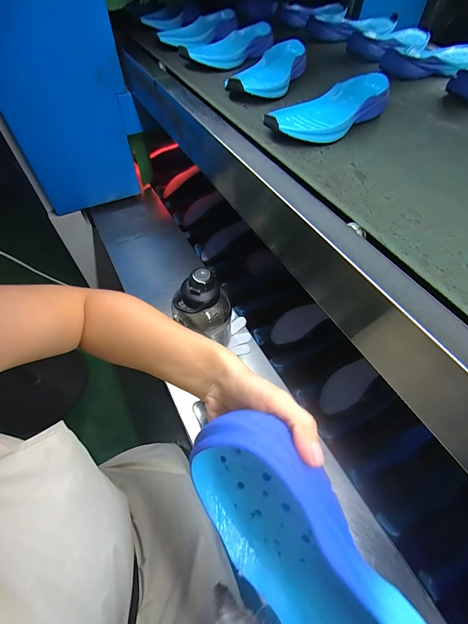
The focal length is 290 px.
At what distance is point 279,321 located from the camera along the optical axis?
30.25 inches

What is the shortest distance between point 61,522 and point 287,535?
14.9cm

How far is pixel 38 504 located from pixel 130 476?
26.3 cm

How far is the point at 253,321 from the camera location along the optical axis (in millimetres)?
808

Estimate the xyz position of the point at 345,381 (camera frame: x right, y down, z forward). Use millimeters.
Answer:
(258, 161, 681)

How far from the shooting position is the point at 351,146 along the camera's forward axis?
0.478 m

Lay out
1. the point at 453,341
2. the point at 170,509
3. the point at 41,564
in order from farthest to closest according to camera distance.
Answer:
1. the point at 170,509
2. the point at 453,341
3. the point at 41,564

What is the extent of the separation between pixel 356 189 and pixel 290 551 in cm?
41.1

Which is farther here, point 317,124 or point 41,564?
point 317,124

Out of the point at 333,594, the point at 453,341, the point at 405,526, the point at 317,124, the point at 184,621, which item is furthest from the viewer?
the point at 405,526

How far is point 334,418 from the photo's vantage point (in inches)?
26.05

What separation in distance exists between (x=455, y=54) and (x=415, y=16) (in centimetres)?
53.4

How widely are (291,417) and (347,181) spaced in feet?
1.168

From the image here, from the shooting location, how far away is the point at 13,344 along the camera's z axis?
0.220 metres

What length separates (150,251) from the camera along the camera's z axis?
0.899m

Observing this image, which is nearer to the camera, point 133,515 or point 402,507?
point 133,515

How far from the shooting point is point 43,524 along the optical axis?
176mm

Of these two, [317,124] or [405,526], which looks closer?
[317,124]

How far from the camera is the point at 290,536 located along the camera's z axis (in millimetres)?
203

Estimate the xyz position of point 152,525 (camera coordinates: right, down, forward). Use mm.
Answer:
(-103, 269, 370)

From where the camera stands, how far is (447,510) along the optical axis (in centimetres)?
57.6

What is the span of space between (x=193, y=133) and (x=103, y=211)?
1.692ft

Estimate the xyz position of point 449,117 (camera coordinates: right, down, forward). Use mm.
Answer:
(409, -369, 556)
